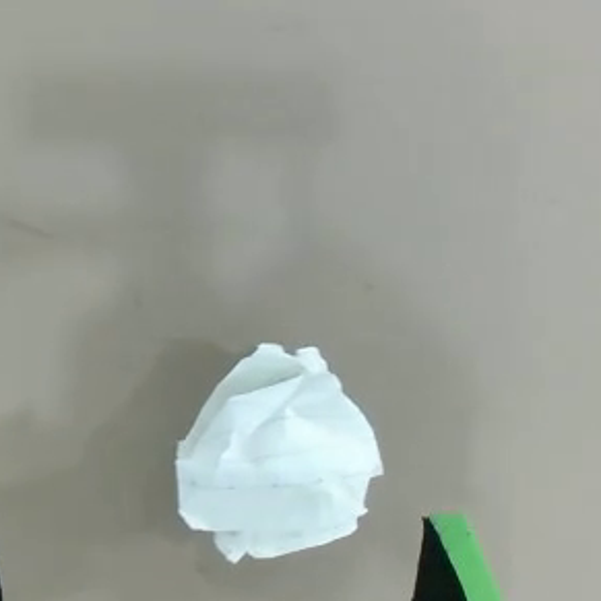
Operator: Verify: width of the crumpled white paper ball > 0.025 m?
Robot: yes
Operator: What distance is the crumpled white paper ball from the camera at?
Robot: ~0.16 m
